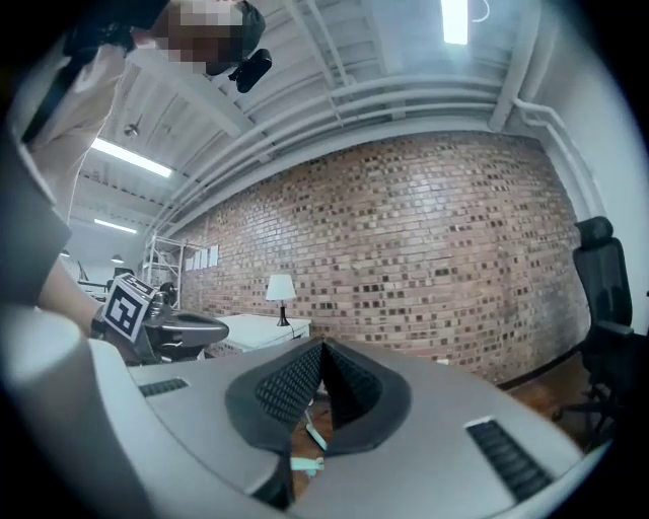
please estimate depth for point (x=339, y=272)
(in m) Roughly is fine.
1.17 m

Is point (x=416, y=148) nearer the camera than point (x=244, y=282), or is it the reverse?
Point (x=416, y=148)

What's the depth to point (x=211, y=311)? (in m) Roughly is fine.
1.67 m

